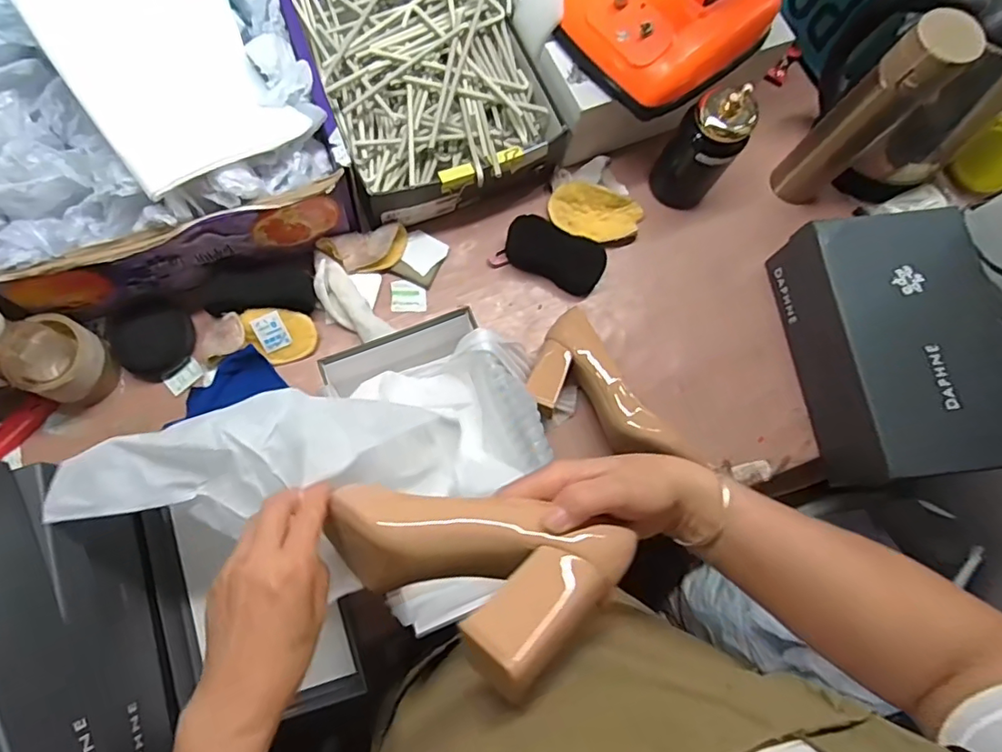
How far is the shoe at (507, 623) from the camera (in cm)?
37.0
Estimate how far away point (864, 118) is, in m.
0.614
